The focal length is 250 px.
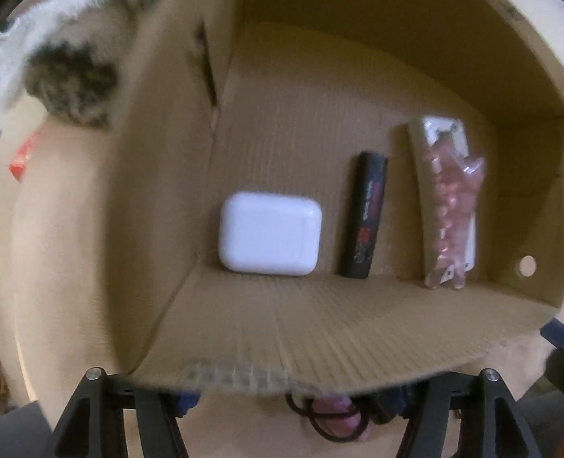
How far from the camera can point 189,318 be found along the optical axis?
70 millimetres

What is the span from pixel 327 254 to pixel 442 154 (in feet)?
0.328

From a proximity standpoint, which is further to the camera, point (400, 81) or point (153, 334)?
point (400, 81)

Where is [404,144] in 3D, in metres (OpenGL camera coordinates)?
(0.087, 0.063, -0.153)

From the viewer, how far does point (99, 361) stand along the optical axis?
10.0 cm

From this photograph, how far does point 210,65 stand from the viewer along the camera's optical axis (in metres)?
0.085

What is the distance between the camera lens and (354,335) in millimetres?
75

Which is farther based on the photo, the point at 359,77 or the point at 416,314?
the point at 359,77

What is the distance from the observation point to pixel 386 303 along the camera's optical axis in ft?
0.348

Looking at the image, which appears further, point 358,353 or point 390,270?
point 390,270

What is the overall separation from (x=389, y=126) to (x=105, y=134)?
20.2cm

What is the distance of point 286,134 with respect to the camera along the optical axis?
13.9 cm

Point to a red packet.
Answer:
[25, 157]

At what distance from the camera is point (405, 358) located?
6.1 centimetres

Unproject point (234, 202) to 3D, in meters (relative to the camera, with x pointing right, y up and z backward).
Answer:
(-0.024, 0.013, -0.120)

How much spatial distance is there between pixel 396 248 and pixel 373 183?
0.048 m

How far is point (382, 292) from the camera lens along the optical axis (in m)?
0.122

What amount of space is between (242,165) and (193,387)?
0.386 ft
